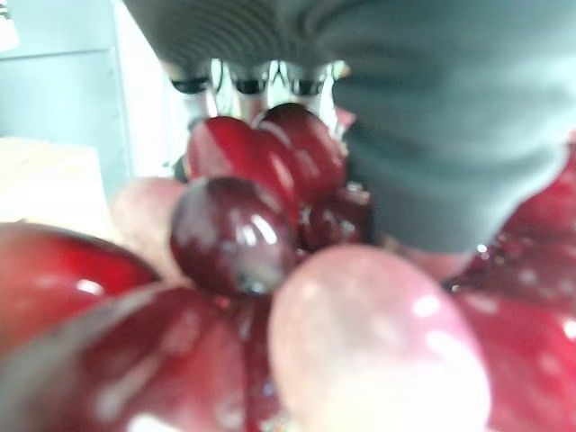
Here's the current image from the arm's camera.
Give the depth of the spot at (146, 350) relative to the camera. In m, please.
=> 0.06 m.
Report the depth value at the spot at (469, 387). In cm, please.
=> 6 cm.
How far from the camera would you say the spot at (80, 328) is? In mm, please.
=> 64 mm.
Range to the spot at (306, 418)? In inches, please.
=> 3 in.
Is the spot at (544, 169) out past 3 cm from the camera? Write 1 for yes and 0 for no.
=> 1
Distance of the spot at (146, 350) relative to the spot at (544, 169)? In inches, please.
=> 4 in.
